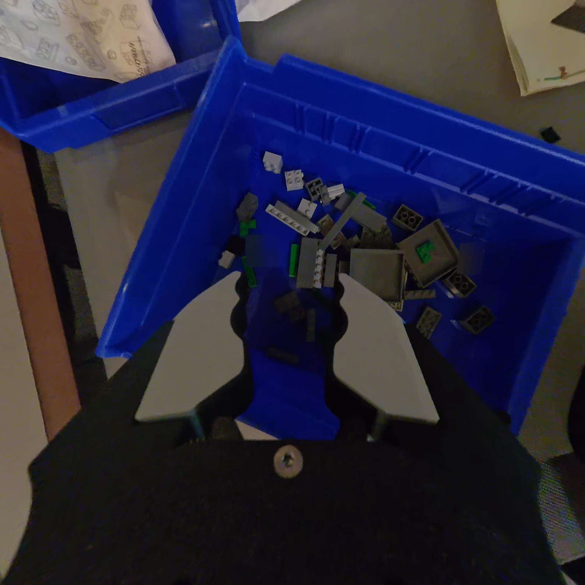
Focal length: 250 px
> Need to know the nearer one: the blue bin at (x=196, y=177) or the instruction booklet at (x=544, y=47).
It's the blue bin.
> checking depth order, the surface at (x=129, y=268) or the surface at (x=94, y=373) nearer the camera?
the surface at (x=129, y=268)
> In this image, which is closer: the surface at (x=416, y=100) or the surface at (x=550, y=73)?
The surface at (x=416, y=100) is closer.
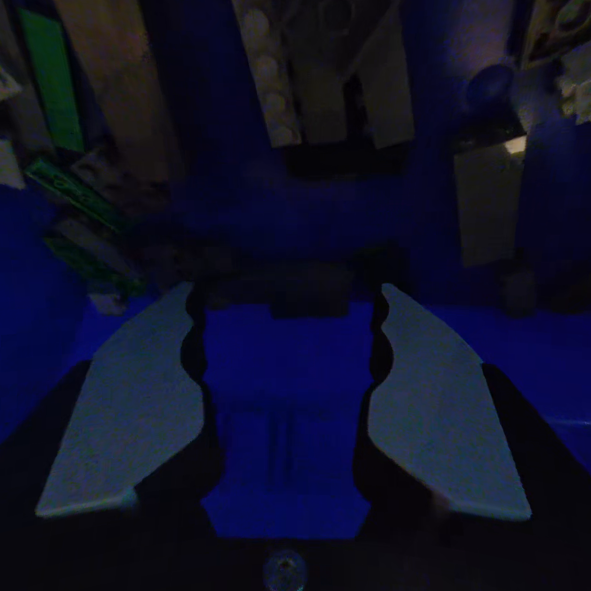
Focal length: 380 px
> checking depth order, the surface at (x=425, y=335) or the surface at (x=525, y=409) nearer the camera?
the surface at (x=525, y=409)
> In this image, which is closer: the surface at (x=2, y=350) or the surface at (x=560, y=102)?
The surface at (x=560, y=102) is closer.
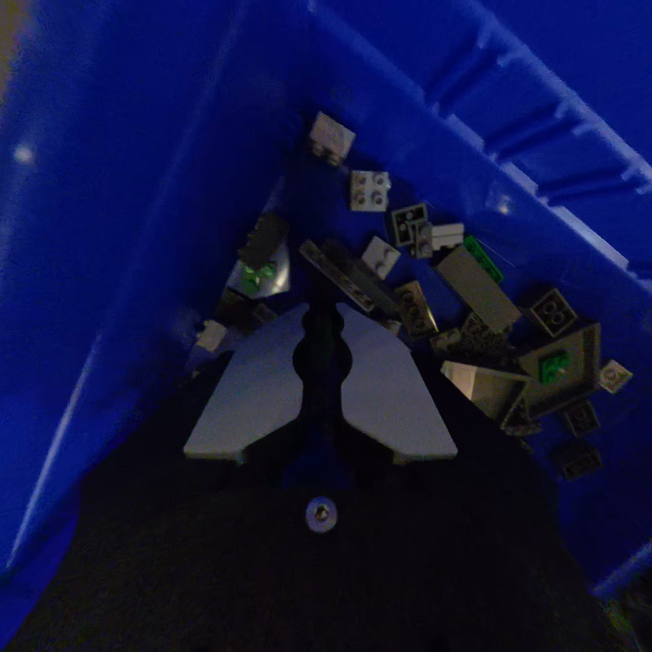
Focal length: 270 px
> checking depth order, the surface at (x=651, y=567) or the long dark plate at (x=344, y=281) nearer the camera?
the long dark plate at (x=344, y=281)
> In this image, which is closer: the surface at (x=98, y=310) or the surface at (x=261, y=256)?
The surface at (x=98, y=310) is closer.
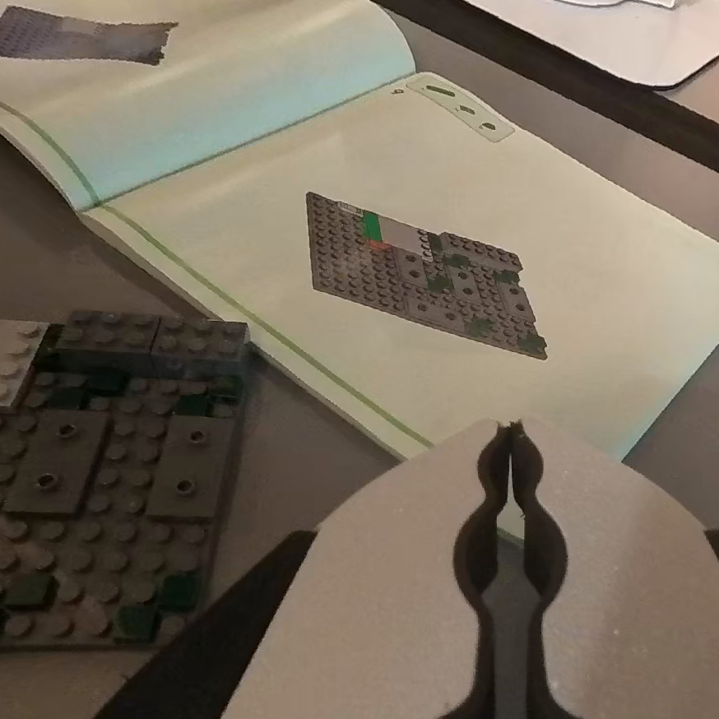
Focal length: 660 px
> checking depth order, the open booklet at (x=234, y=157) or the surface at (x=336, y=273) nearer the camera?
the surface at (x=336, y=273)
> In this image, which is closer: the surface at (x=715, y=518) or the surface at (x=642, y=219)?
The surface at (x=715, y=518) is closer.
